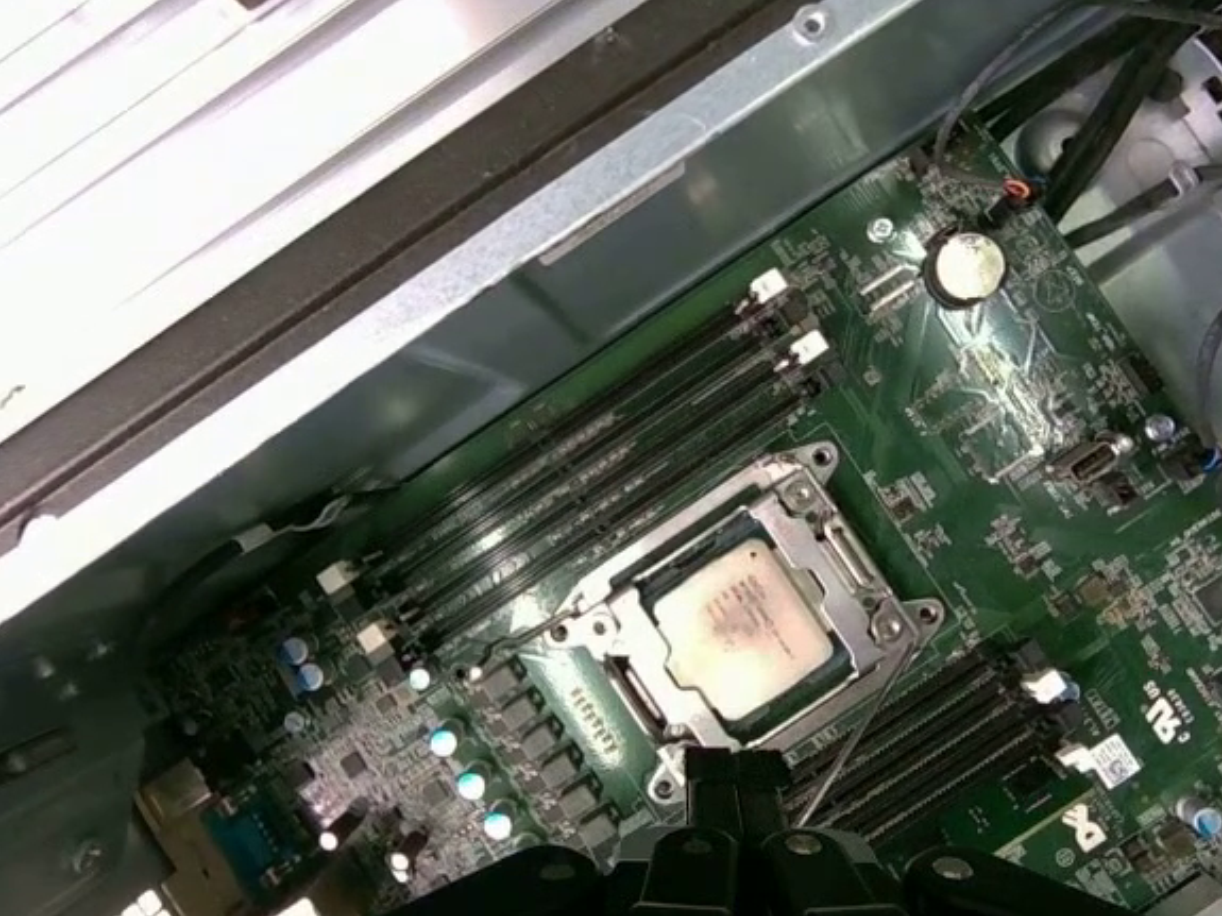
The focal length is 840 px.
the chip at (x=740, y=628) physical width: 1.7 inches.
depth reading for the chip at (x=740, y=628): 9.5 inches.
